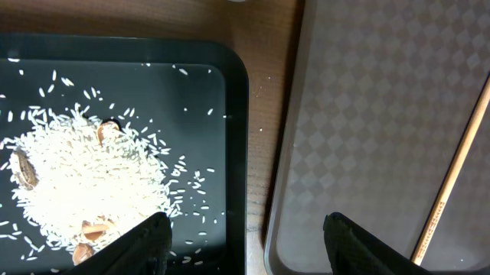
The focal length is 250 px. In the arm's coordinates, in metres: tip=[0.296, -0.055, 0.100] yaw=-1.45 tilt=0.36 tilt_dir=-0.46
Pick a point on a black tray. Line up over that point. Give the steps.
Black tray: at (102, 62)
Spot straight below the gripper: (218, 159)
Offset right in the picture ~ -0.079 m
Offset up in the picture ~ 0.072 m
Picture right, in the arm's axes = (cos(yaw), sin(yaw)) = (cos(-1.45), sin(-1.45)) = (0.121, -0.993)
Picture up, in the arm's axes = (-sin(yaw), cos(yaw)) = (0.993, 0.121)
Move = offset right * picture right + offset up * picture up = -0.079 * (0.121, -0.993) + 0.072 * (0.993, 0.121) = (0.062, 0.087) m
New position = tip + move = (0.296, -0.055) + (0.062, 0.087) = (0.358, 0.032) m
Length of the move = sqrt(0.062**2 + 0.087**2) = 0.107 m
Lined up before the move (within 0.02 m)? 0.107 >= 0.02, so no
